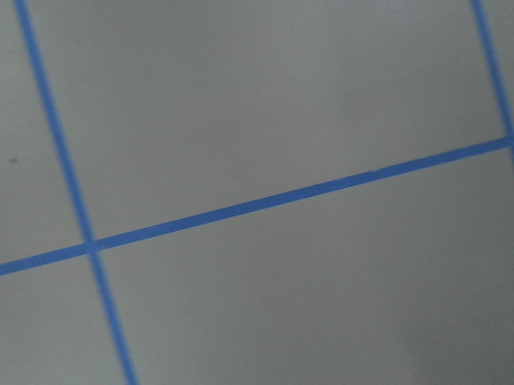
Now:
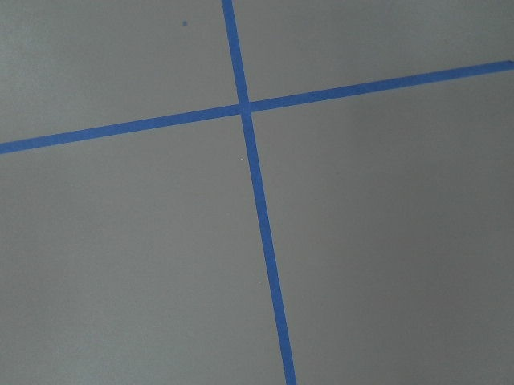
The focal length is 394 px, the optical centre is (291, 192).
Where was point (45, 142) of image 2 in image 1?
out of view
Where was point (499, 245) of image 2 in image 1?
[419, 340]
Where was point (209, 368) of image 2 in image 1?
out of view
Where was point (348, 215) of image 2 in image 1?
[255, 326]
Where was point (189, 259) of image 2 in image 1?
out of view
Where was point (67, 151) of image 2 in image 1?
out of view
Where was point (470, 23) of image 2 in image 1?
[367, 104]
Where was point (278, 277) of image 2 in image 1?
out of view
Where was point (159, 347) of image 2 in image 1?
out of view
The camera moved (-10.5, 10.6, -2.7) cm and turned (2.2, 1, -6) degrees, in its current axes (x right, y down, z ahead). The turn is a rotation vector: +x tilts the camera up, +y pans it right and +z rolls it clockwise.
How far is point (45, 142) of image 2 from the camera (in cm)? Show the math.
Match in image 1: out of view, so can't triangulate
Depth ≈ 36.2 cm
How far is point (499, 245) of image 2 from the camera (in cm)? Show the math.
Match in image 1: (419, 340)
Lens distortion: small
Without the rotation = (419, 340) rotated by (-2.2, -1, 6) degrees = (396, 369)
Shift in y = 369 - 245 = 124 px
Pixels from centre = 369 - 192 = 177 px
Depth = (focal length · move down - pixels from centre · move ahead) / shift = (394 · 10.6 - 177 · (-2.7)) / 124 = (4176.4 - (-477.9)) / 124 = 4654.3 / 124 = 37.5 cm
